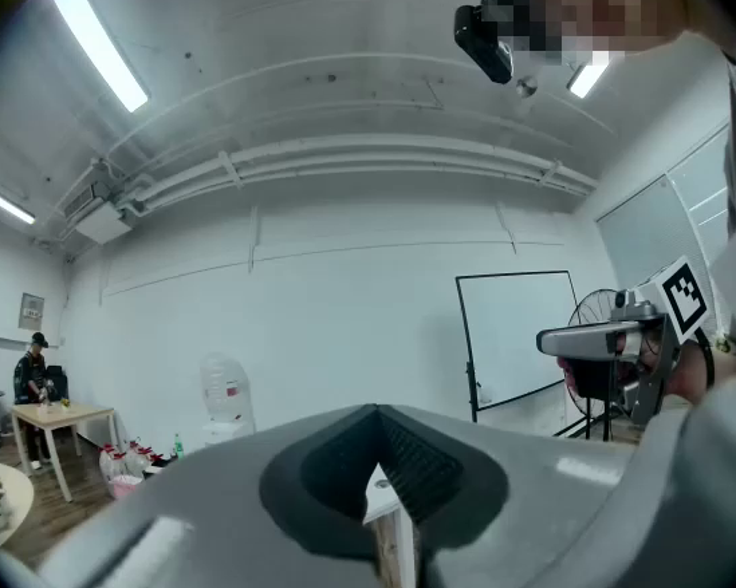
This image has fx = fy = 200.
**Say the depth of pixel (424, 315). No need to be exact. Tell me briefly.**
Roughly 5 feet from the viewpoint.

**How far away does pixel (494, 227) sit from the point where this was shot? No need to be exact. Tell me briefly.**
6 feet or so.

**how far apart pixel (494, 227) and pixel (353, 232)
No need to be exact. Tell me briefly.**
About 5 feet.

